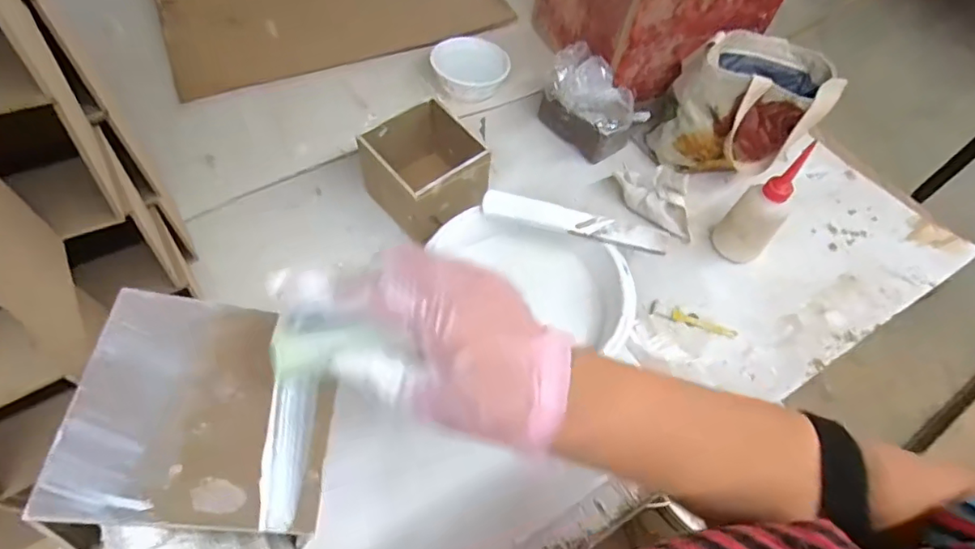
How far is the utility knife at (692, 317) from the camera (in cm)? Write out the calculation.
Edges: (649, 305), (737, 335)
Actual span across the line of sight ≈ 11.0 cm
Apparent span = √((737 - 649)² + (335 - 305)²) = 93 px
Focal length ≈ 550 px
Depth = focal length × actual span / apparent span = 550 × 11.0 / 93 = 65.1 cm
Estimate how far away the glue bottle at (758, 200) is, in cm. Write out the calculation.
Edges: (817, 142), (718, 253)
Actual span across the line of sight ≈ 17.8 cm
Apparent span = √((817 - 718)² + (253 - 142)²) = 149 px
Depth = focal length × actual span / apparent span = 550 × 17.8 / 149 = 65.7 cm
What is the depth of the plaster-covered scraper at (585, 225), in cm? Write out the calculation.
Edges: (481, 201), (667, 243)
Actual span across the line of sight ≈ 20.9 cm
Apparent span = √((667 - 481)² + (243 - 201)²) = 191 px
Depth = focal length × actual span / apparent span = 550 × 20.9 / 191 = 60.2 cm
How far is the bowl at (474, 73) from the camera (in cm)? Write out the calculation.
Edges: (429, 63), (511, 63)
Actual span across the line of sight ≈ 12.0 cm
Apparent span = 511 - 429 = 82 px
Depth = focal length × actual span / apparent span = 550 × 12.0 / 82 = 80.5 cm
